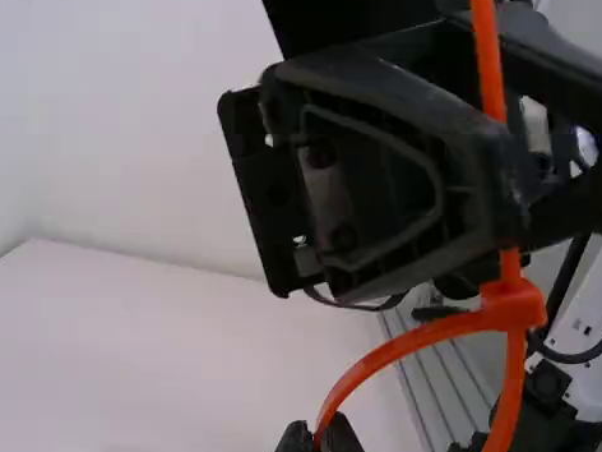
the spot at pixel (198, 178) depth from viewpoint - 932 mm.
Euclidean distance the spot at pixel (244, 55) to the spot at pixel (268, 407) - 576 mm.
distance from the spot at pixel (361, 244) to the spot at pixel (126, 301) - 750 mm.
